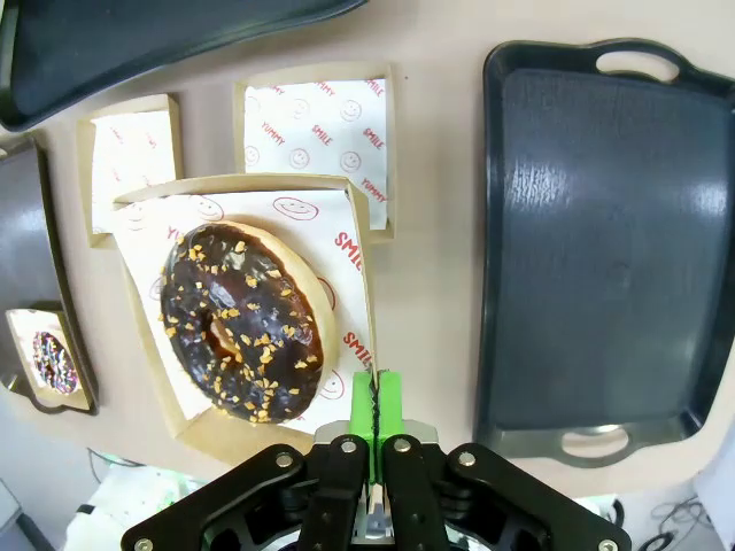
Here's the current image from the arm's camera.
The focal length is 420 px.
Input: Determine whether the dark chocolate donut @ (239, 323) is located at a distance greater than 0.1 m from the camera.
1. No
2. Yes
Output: 2
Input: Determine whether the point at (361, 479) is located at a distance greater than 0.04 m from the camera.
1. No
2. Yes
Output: 2
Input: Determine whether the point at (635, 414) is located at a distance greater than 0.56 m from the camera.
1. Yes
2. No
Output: 2
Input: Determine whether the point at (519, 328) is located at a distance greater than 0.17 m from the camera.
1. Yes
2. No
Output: 1
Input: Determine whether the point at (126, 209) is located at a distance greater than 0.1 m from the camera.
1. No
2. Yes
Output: 2
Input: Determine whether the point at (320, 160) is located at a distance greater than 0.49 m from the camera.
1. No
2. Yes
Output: 1
